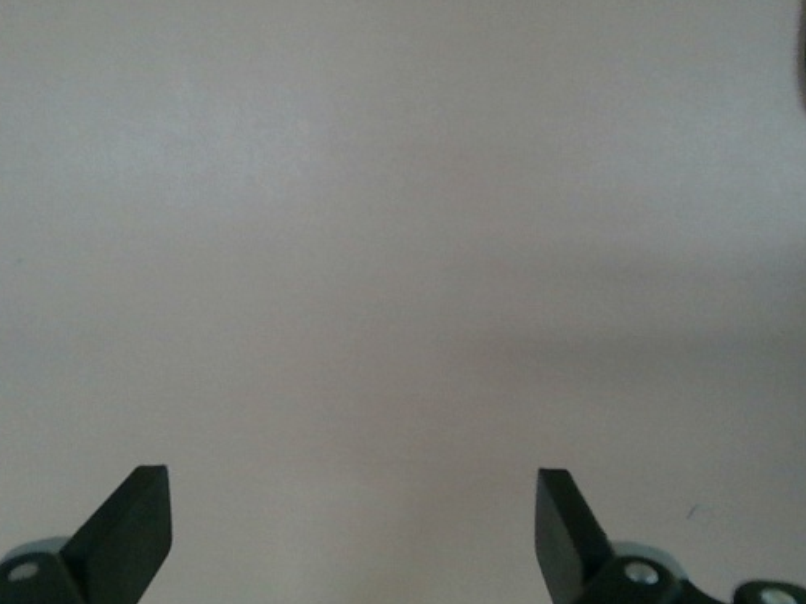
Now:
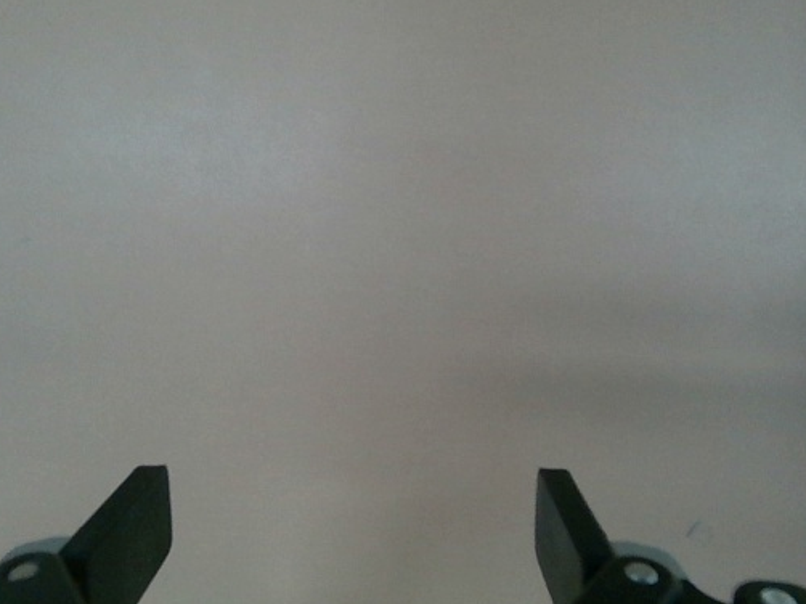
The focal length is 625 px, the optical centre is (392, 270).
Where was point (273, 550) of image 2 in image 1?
[280, 552]
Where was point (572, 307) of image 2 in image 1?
[562, 300]
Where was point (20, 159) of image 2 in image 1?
[7, 181]
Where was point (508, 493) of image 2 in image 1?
[508, 486]
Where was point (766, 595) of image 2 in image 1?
on the gripper
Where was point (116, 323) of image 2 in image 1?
[112, 338]
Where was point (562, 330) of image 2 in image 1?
[554, 323]
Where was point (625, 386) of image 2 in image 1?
[619, 375]
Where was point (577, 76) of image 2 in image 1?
[556, 69]
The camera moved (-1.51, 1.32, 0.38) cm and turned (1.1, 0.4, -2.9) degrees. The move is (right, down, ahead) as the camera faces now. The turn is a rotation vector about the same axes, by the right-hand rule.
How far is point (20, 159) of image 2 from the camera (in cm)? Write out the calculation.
In image 1: (7, 181)
Lens distortion: small
Corrected for the turn = (7, 181) rotated by (-1.1, -0.4, 2.9) degrees = (7, 173)
Parallax in y = 173 − 159 = 14 px
Pixels from centre = 173 − 270 = -97 px
Depth = (focal length × move down − pixels from centre × move ahead) / parallax = (625 × 1.32 − (-97) × 0.38) / 14 = (825 − (-36.86)) / 14 = 861.86 / 14 = 61.6 cm
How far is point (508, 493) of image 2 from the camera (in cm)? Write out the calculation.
In image 1: (508, 486)
Lens distortion: small
Corrected for the turn = (508, 486) rotated by (-1.1, -0.4, 2.9) degrees = (493, 505)
Parallax in x = 493 − 508 = -15 px
Pixels from centre = 493 − 392 = 101 px
Depth = (focal length × move right − pixels from centre × move ahead) / parallax = (625 × (-1.51) − 101 × 0.38) / (-15) = (-943.75 − 38.38) / (-15) = -982.13 / (-15) = 65.5 cm
